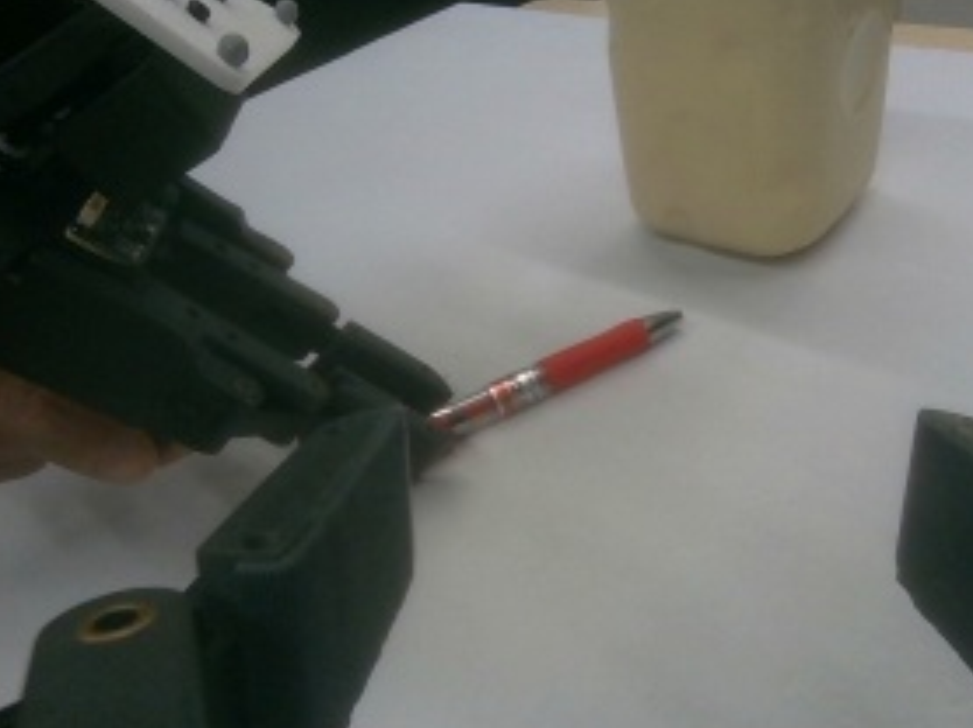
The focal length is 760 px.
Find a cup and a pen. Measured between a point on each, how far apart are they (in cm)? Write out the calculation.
Cup: at (743, 61), depth: about 24.0 cm
Pen: at (628, 341), depth: about 26.1 cm
Offset in the image plane: about 9.4 cm
Depth offset = 26.1 - 24.0 = 2.1 cm
Distance = sqrt(offset in the image plane^2 + depth offset^2) = sqrt(9.4^2 + 2.1^2) = 9.6 cm
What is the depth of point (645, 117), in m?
0.28
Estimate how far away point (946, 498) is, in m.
0.09
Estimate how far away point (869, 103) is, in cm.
27.7
